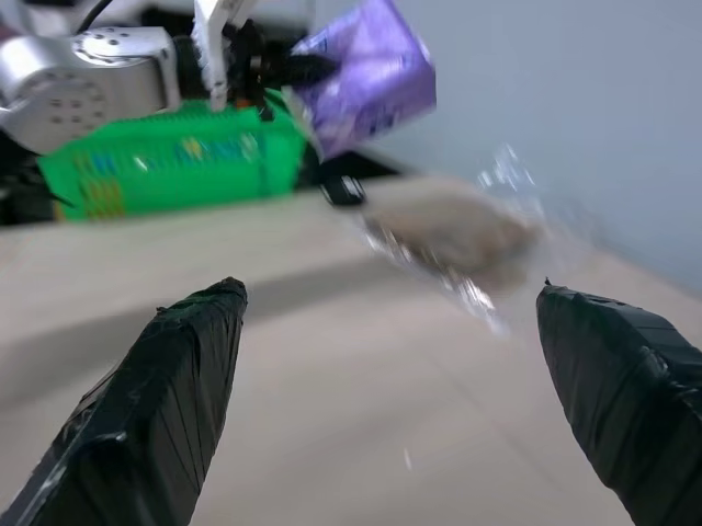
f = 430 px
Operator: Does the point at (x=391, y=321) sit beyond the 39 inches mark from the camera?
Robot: nope
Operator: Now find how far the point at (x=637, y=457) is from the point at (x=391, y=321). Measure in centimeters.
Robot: 37.6 centimeters
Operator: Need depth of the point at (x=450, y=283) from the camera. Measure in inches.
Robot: 19.2 inches
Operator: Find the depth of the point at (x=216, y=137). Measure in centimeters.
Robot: 60.6 centimeters
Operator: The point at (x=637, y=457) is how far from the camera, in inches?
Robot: 2.6 inches
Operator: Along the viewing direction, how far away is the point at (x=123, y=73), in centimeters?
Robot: 29.1 centimeters
